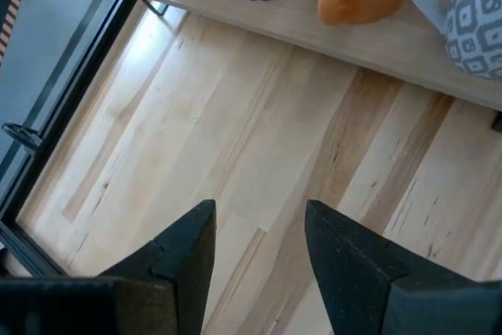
**how far r the fingers from the wooden board located at x=395, y=47
In centimetres, please. Format: JSON**
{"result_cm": 22.9}

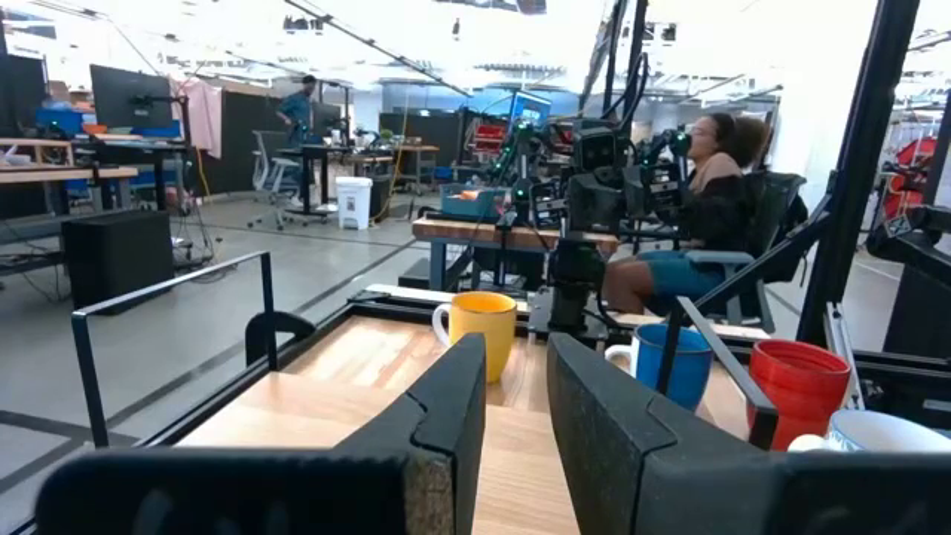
**how far r the fingers from the blue mug located at x=694, y=354
In centimetres, please. Format: JSON**
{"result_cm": 44.7}

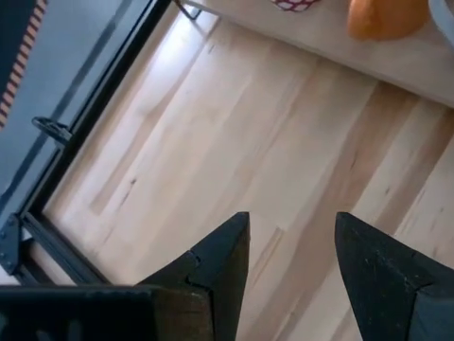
**how far r the fingers from the white handle located at x=444, y=19
In centimetres, please. Format: JSON**
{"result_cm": 20.0}

